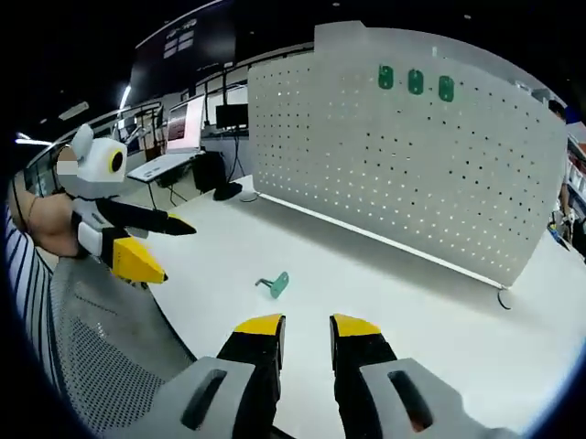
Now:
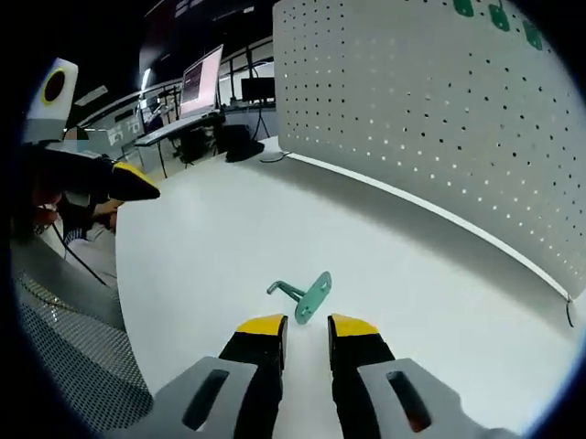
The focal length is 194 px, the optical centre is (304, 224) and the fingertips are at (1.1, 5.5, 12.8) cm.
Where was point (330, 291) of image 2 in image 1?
[288, 283]
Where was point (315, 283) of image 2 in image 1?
[279, 277]
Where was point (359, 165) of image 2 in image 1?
[317, 203]
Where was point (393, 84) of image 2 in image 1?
[351, 138]
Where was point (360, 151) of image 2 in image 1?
[317, 193]
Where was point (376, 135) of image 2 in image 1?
[335, 179]
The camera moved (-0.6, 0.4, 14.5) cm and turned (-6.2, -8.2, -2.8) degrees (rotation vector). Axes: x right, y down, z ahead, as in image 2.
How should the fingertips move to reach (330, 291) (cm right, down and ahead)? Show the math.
Same point in image 1: (288, 283)
Lens distortion: small
Corrected for the turn = (288, 283) rotated by (6.2, 8.2, 2.8) degrees = (314, 260)
Parallax in y = 260 − 291 = -31 px
Pixels from centre = 260 − 224 = 36 px
Depth = (focal length × move down − pixels from centre × move ahead) ÷ parallax = (194 × 0.4 − 36 × 14.5) ÷ (-31) = (77.6 − 522) ÷ (-31) = -444.4 ÷ (-31) = 14.3 cm
Right of the camera ≈ 2.0 cm
Down from the camera ≈ 5.2 cm
From the fingertips = (right, down, depth) − fingertips = (2.0, 5.2, 14.3) − (1.1, 5.5, 12.8) = (0.9, -0.3, 1.5) cm
Between the fingers? no
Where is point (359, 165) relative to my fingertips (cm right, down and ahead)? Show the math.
Same point in image 1: (317, 203)
Lens distortion: too large to triangulate
Depth ≈ 29.4 cm
Right of the camera ≈ 8.8 cm
Down from the camera ≈ -9.6 cm
From the fingertips = (right, down, depth) − fingertips = (8.8, -9.6, 29.4) − (1.1, 5.5, 12.8) = (7.7, -15.1, 16.6) cm
Between the fingers? no
